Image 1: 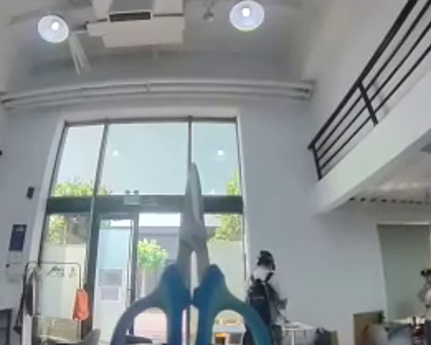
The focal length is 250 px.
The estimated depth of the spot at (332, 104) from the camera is 4.18m.
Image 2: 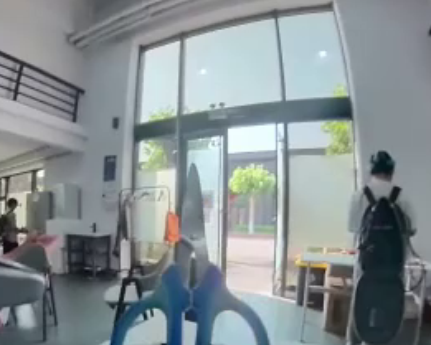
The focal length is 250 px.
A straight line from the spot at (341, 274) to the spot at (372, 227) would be 1.19m long.
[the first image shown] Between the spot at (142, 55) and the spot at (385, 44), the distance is 4.49m.
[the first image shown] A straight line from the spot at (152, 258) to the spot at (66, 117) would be 3.42m long.
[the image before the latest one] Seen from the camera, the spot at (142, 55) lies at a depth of 5.24m.
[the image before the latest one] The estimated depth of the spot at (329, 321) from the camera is 3.38m.
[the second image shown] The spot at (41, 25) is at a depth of 3.91m.
